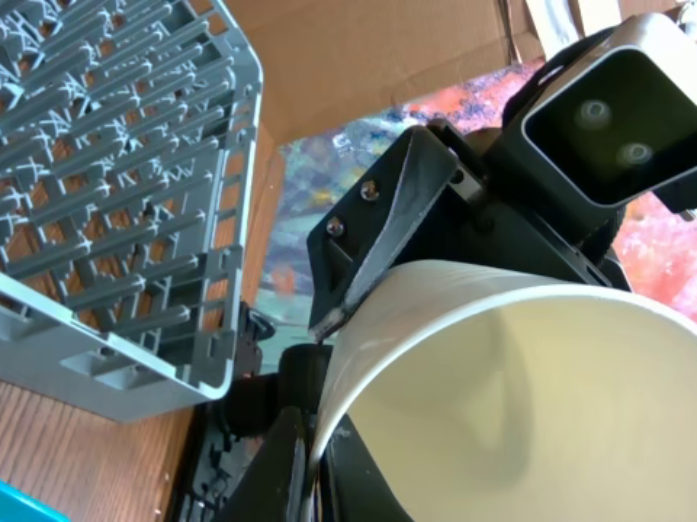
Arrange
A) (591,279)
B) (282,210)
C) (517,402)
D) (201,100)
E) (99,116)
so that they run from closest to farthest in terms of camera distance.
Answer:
(517,402) < (591,279) < (99,116) < (201,100) < (282,210)

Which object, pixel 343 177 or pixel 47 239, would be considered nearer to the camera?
pixel 47 239

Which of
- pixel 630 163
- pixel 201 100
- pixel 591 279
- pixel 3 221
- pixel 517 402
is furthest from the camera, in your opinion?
pixel 201 100

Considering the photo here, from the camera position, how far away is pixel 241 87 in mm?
634

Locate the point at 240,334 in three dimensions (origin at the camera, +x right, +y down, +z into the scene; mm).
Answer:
(-131, 88, 561)

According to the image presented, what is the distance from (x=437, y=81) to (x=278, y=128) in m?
0.294

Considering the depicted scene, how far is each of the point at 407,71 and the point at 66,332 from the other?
0.706 meters

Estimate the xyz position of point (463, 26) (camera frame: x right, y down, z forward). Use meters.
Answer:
(0.181, -0.370, 0.758)

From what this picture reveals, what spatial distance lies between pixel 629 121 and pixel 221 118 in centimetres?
53.6

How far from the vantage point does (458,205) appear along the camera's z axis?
181 millimetres

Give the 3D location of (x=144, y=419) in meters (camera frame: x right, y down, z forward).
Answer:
(-0.191, 0.148, 0.425)

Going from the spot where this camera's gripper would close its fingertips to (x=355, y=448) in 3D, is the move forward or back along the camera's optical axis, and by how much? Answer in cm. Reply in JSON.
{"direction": "back", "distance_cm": 2.1}

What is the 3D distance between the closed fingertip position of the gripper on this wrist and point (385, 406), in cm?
4.8

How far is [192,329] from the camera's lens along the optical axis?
400 millimetres

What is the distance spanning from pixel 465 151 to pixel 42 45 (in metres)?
0.408

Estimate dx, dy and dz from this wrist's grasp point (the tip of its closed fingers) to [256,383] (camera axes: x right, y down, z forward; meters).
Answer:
(-0.086, 0.090, 0.378)

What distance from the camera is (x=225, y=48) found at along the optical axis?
0.617m

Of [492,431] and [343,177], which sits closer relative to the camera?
[492,431]

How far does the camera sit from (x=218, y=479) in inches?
18.27

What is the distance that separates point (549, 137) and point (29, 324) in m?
0.292

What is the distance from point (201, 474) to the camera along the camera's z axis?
442mm

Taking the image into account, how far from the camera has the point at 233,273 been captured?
0.442 metres

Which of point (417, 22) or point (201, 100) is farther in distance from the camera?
point (417, 22)

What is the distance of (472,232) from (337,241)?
51 mm

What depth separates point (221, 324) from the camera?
16.65 inches

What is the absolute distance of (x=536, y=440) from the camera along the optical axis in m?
0.127

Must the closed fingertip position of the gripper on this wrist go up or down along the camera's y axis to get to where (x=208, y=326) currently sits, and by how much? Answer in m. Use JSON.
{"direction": "down", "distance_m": 0.024}
